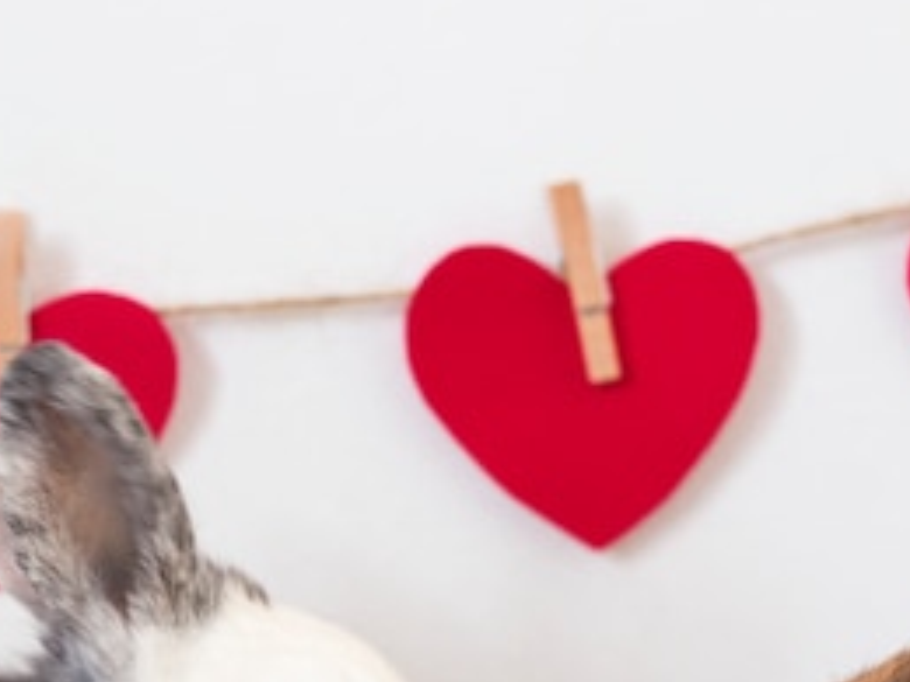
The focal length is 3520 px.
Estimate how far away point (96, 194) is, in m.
0.805
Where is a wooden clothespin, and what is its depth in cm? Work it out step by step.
Position in the image: (586, 285)
Opposite edges: (561, 183), (607, 382)
Size in the image = sqrt((607 - 561)**2 + (382 - 183)**2) = 204 px
Physical size ~ 4.6 cm
Depth = focal length * physical size / size in the image = 3520 * 4.6 / 204 = 79.4 cm
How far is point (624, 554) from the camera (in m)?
0.815
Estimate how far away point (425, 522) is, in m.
0.816
